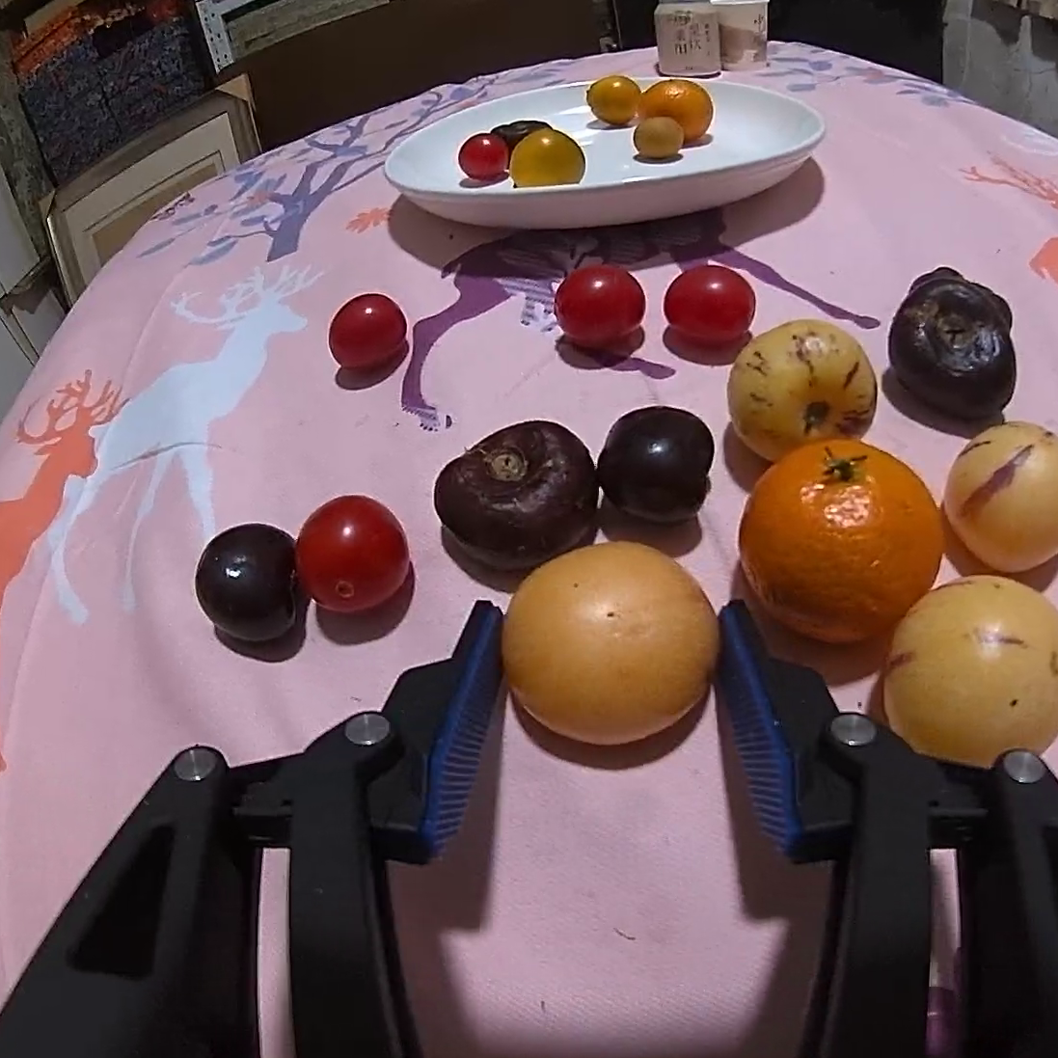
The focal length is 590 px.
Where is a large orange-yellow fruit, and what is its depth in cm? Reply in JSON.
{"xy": [608, 630], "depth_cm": 10.5}
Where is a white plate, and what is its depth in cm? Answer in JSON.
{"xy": [763, 134], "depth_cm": 32.3}
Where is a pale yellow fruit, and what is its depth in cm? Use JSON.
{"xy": [800, 382], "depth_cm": 14.1}
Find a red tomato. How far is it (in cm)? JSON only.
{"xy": [351, 548], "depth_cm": 13.2}
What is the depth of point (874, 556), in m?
0.105
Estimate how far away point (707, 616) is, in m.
0.112
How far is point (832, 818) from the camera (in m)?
0.063
